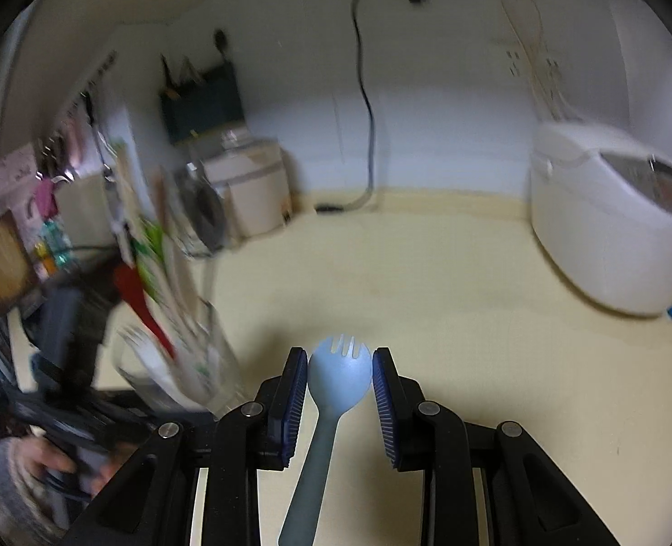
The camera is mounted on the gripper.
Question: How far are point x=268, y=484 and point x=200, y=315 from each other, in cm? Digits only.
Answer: 13.6

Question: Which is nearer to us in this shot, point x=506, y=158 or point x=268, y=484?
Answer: point x=268, y=484

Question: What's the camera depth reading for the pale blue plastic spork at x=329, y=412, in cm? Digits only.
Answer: 11.0

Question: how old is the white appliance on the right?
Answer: Can't tell its age from the photo.

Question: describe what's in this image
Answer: A black two-fingered gripper holds a pale blue spork over a cream-coloured counter, with a container of utensils on the left and a rounded white appliance on the right.

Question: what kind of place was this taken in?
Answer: Looks like a kitchen

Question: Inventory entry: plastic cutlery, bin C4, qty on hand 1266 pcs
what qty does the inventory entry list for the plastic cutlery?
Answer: 1266 pcs

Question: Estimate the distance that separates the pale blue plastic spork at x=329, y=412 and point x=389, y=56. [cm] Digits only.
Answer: 58.5

